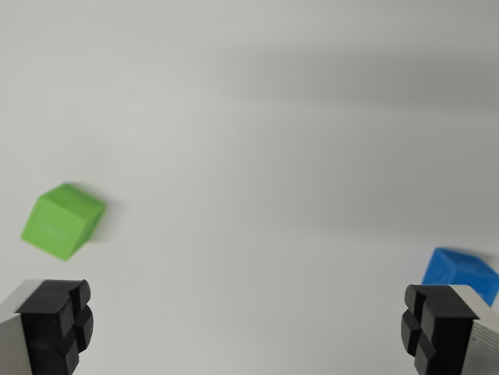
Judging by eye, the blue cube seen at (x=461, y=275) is 16.3 inches from the camera.
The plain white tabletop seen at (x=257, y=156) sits 17.4 inches from the camera.
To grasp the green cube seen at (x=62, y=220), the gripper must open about 2.7 inches.
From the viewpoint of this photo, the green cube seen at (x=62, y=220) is 16.3 inches away.
